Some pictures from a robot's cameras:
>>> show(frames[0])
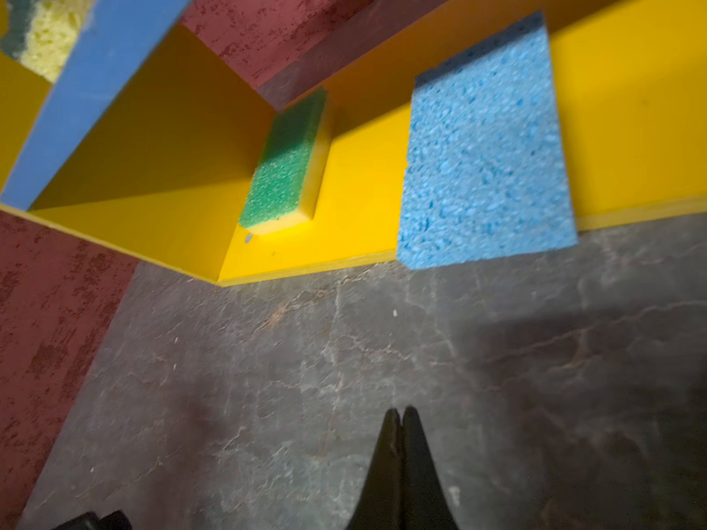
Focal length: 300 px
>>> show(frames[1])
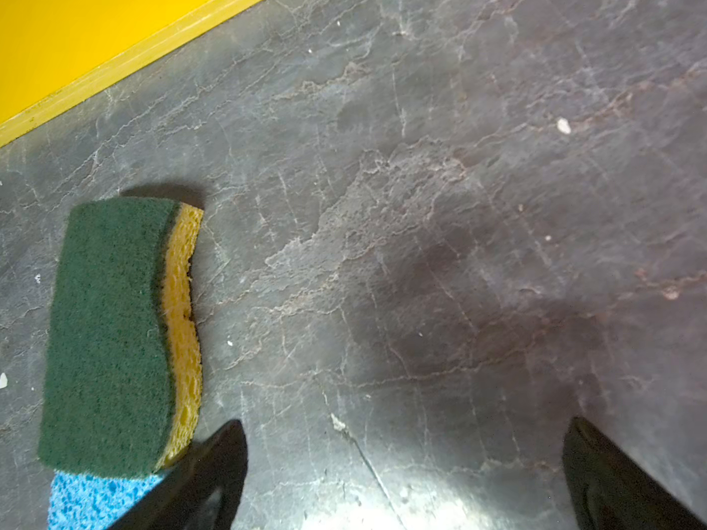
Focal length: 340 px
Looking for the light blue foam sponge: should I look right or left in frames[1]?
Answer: left
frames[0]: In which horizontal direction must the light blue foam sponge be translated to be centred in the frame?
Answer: left
